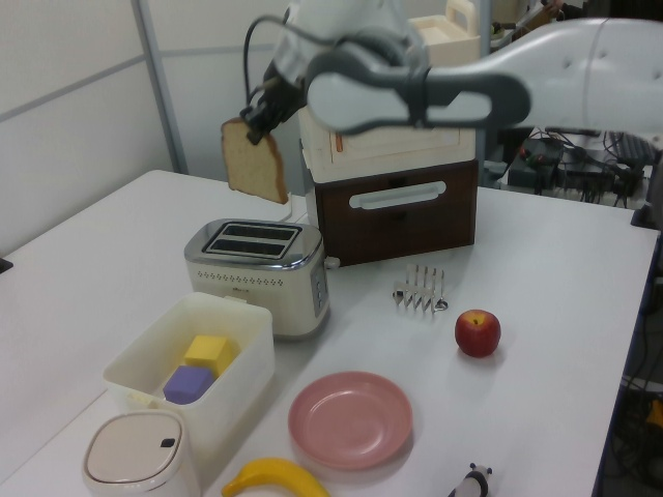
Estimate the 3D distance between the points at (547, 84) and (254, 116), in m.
0.432
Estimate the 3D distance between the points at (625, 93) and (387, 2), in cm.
28.8
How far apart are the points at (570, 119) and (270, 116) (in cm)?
44.8
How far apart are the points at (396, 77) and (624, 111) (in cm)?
22.6
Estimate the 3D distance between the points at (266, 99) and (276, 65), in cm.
5.5
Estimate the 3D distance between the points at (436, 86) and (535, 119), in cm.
10.6
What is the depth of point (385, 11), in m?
0.735
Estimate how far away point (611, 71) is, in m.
0.593
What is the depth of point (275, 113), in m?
0.926
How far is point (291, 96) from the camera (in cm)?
87.4
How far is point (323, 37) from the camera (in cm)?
77.1
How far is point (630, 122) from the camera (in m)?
0.612
